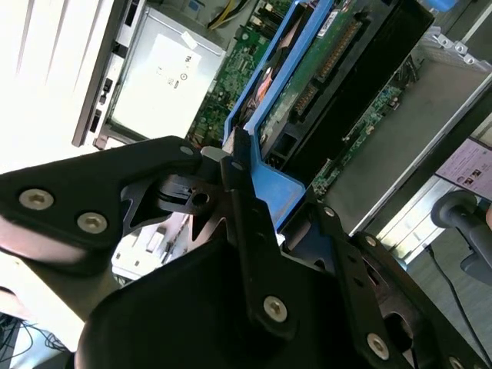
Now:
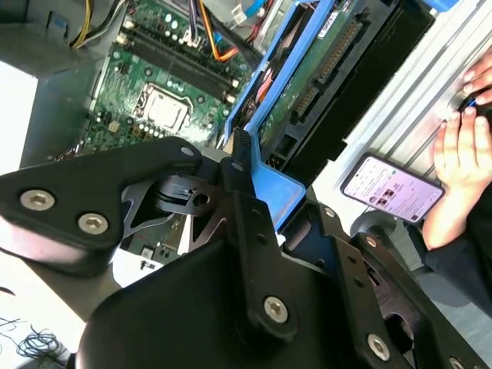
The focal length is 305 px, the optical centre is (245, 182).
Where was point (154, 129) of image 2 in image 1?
hidden
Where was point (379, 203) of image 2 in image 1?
[465, 184]
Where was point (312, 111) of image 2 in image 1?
moved
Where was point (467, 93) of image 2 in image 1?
out of view
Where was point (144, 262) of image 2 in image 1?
hidden
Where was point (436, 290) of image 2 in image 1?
[491, 275]
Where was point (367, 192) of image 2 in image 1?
[455, 173]
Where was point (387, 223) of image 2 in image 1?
[468, 203]
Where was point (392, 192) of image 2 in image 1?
[479, 173]
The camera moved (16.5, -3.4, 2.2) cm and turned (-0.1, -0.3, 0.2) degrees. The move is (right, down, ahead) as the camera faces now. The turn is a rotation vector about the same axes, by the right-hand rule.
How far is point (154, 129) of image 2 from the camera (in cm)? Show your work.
Match in image 1: hidden, so can't triangulate
Depth: about 43.2 cm
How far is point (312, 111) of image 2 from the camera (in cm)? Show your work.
Match in image 1: it moved, so can't triangulate
Depth: about 12.8 cm
